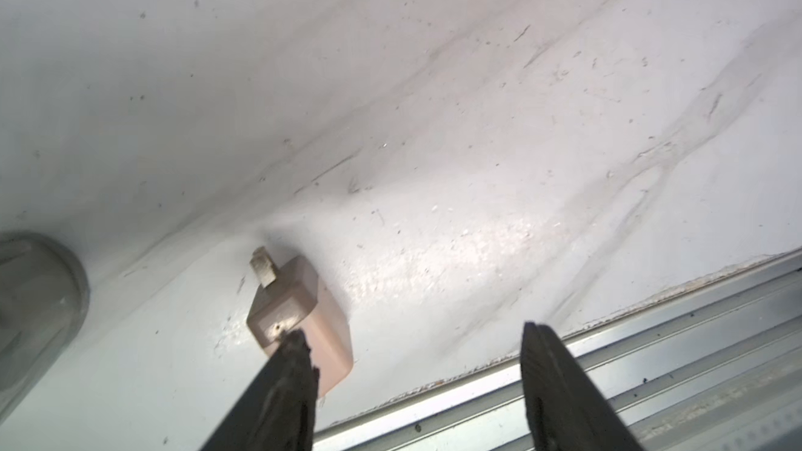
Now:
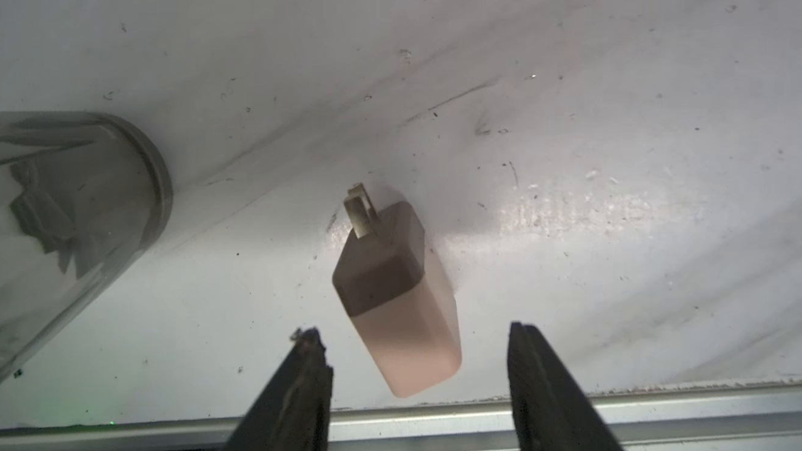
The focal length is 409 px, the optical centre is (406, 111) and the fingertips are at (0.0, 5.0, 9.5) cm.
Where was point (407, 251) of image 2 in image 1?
[305, 291]
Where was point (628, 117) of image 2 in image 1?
[452, 164]
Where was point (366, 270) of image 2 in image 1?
[273, 309]
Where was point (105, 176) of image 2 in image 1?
[30, 283]
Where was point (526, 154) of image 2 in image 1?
[387, 202]
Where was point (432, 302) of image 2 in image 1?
[332, 330]
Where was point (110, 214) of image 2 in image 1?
[39, 318]
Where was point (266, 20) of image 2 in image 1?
[169, 132]
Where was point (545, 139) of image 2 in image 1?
[399, 188]
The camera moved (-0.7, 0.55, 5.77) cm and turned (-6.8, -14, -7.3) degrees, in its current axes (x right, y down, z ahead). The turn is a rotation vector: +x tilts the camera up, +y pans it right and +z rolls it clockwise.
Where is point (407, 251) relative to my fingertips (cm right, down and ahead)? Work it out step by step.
Match in image 1: (305, 291)
Lens distortion: small, but non-square pixels can throw off triangulation
Depth by eye ≈ 12.6 cm
Right of the camera ≈ 0.0 cm
Down from the camera ≈ 4.1 cm
Offset = (right, down, depth) − fingertips = (0.0, 4.1, 12.6) − (0.0, 5.0, 9.5) = (0.0, -0.9, 3.1) cm
Would the fingertips close on that exact spot? no
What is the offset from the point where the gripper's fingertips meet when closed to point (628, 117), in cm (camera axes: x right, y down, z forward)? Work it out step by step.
Match in image 1: (452, 164)
Lens distortion: small
With the camera's turn undone = (452, 164) rotated by (6.8, 14, 7.3) degrees = (553, 129)
Disparity in x = 553 − 628 = -75 px
Pixels from centre = 553 − 406 = 147 px
Depth = (focal length × move right − pixels from centre × move ahead) / disparity = (409 × (-0.7) − 147 × 5.77) / (-75) = (-286.3 − 848.19) / (-75) = -1134.49 / (-75) = 15.1 cm
Right of the camera = (x − centre x) × depth / focal length = (628 − 406) × 15.1 / 409 = 8.2 cm
Down from the camera = (y − centre y) × depth / focal length = (117 − 111) × 15.1 / 409 = 0.2 cm
Offset = (right, down, depth) − fingertips = (8.2, 0.2, 15.1) − (0.0, 5.0, 9.5) = (8.2, -4.8, 5.6) cm
Would the fingertips close on that exact spot? no
